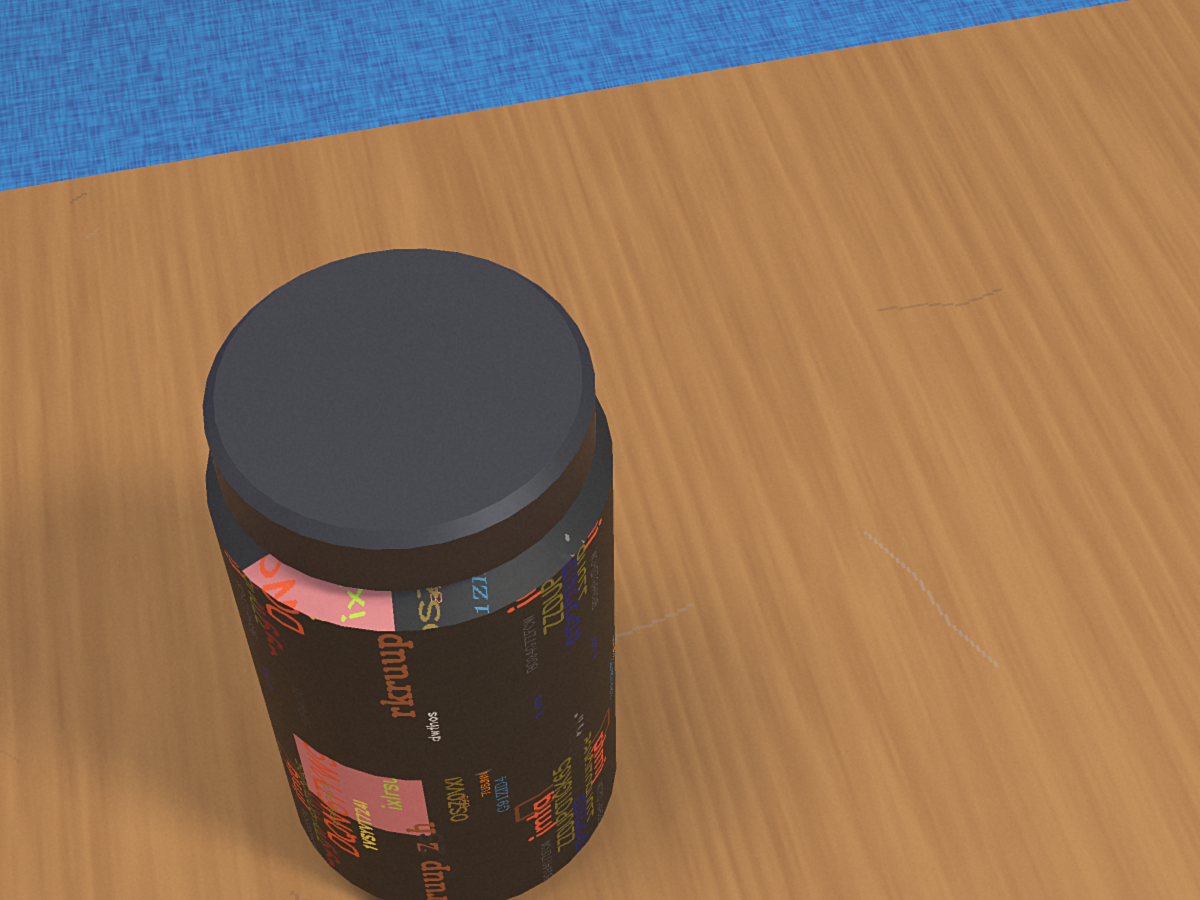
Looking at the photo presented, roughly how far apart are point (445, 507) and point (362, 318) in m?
0.041

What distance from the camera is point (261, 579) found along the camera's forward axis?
299 mm

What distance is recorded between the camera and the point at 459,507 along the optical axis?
28.3 cm

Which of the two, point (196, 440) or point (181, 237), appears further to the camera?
point (181, 237)

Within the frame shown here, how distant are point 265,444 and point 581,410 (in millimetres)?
49

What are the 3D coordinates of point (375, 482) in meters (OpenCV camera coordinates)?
(-0.034, 0.005, 0.286)

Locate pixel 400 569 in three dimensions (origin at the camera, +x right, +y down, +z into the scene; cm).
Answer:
(-3.0, 1.8, 28.5)

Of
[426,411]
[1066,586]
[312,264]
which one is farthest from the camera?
[312,264]

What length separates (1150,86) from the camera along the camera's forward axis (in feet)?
1.731

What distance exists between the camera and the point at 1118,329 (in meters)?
0.472

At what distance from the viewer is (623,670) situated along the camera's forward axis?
1.354 feet

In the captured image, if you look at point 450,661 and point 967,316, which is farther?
point 967,316

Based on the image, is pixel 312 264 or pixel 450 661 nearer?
pixel 450 661

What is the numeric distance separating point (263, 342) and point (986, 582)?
192mm

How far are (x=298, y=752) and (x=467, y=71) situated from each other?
3.947 ft

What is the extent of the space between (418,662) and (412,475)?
0.108 feet

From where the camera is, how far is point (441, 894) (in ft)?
1.203

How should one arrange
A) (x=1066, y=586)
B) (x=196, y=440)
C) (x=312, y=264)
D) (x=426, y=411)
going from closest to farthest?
(x=426, y=411), (x=1066, y=586), (x=196, y=440), (x=312, y=264)

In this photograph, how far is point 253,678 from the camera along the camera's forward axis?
16.24 inches

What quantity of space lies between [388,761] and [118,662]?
11.3 centimetres

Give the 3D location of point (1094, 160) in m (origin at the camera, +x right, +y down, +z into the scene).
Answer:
(0.132, -0.078, 0.510)

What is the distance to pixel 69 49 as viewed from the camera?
151.4 cm

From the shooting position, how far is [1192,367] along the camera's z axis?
0.464 metres
